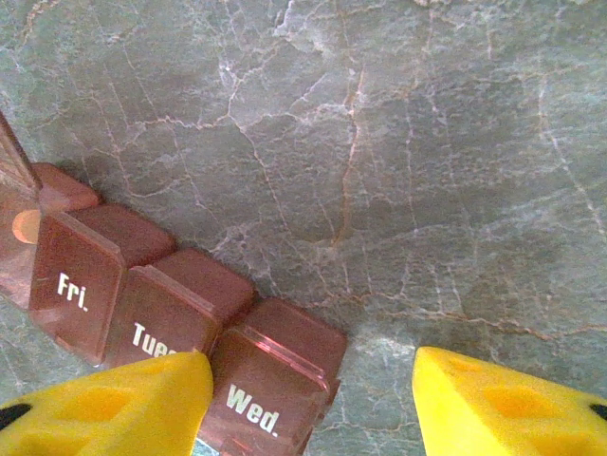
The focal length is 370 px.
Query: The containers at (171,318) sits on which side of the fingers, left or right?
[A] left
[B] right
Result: [A] left
